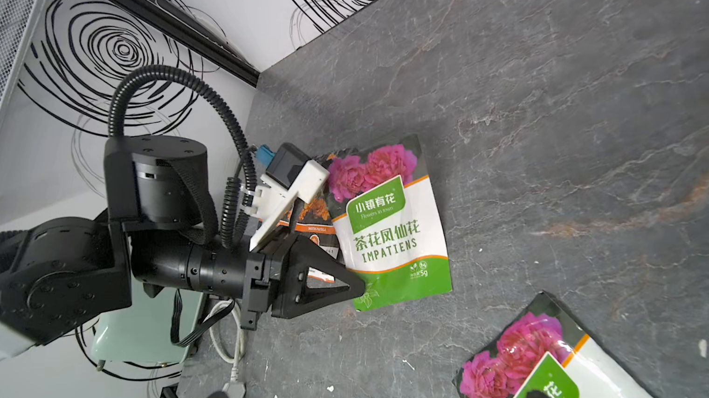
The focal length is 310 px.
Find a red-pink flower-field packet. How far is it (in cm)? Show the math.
Pixel: (380, 197)
Edges: (367, 149), (405, 300)
Size in pixels = √((405 − 367)² + (300 − 149)²) = 156 px
Actual size ≈ 19.0 cm
Depth = focal length × actual size ÷ size in pixels = 310 × 19.0 ÷ 156 = 37.8 cm
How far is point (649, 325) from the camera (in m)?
0.193
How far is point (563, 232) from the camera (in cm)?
23.8
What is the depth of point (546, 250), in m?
0.242
